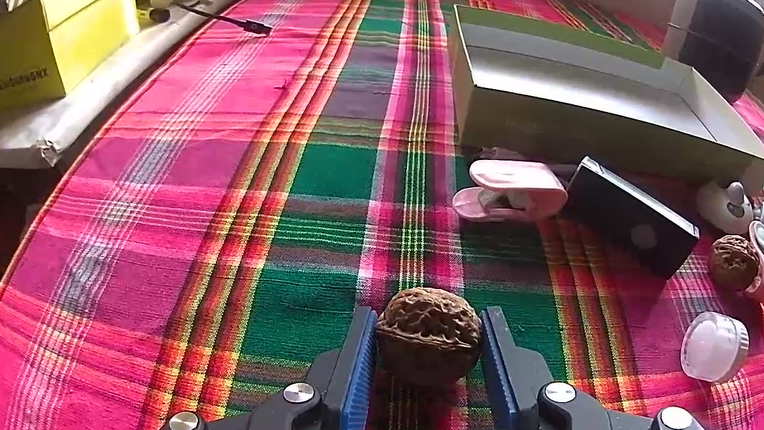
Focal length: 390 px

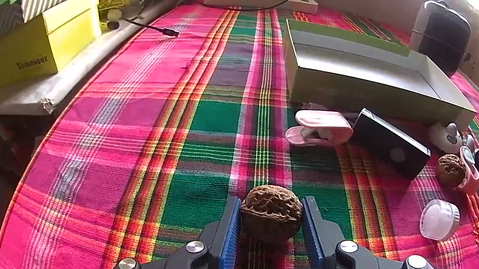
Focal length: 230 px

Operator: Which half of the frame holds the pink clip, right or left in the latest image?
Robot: right
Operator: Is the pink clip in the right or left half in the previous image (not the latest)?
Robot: right
